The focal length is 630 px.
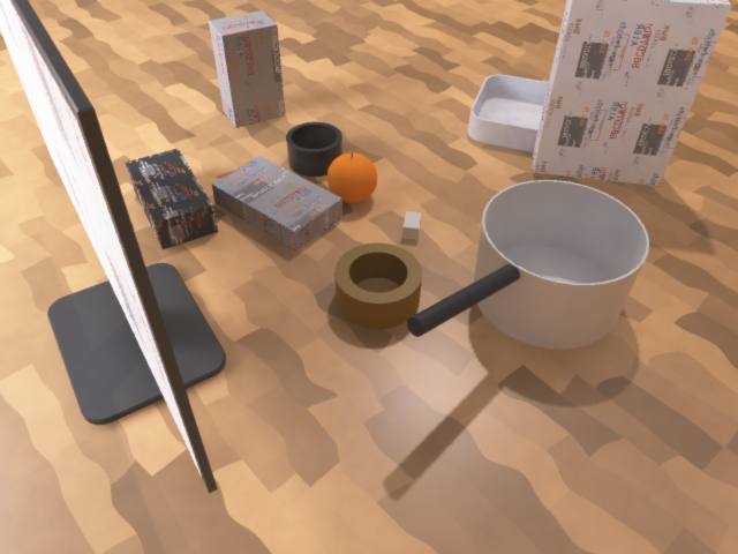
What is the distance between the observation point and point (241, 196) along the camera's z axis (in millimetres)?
941

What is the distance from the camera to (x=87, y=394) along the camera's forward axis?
0.719m

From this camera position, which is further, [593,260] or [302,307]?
[593,260]

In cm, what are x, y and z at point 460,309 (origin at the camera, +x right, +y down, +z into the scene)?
(9.6, 3.4, 66.0)

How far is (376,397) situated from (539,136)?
1.812 feet

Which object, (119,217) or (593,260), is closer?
(119,217)

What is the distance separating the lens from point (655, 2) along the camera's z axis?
2.771 feet

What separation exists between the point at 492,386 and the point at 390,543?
22.4 cm

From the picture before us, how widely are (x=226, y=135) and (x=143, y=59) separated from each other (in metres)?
0.373

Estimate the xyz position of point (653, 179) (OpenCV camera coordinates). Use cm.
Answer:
(46.2, -15.8, 102.6)

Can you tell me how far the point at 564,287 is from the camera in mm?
710

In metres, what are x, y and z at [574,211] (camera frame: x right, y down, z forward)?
(0.282, -0.089, 0.866)

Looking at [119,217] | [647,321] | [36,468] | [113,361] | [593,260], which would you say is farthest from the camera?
[593,260]

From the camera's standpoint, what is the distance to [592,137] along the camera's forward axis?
3.265 ft

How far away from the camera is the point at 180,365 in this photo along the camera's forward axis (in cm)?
74.9

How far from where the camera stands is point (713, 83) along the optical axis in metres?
1.291

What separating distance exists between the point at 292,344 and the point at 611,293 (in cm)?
38.5

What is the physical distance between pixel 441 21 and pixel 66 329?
3.689 feet

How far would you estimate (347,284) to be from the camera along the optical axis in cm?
79.6

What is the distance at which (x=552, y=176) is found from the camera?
3.451 feet

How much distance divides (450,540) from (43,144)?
94.7 centimetres

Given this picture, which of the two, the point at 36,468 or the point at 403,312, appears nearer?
the point at 36,468

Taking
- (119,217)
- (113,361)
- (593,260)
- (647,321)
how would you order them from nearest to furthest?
(119,217), (113,361), (647,321), (593,260)
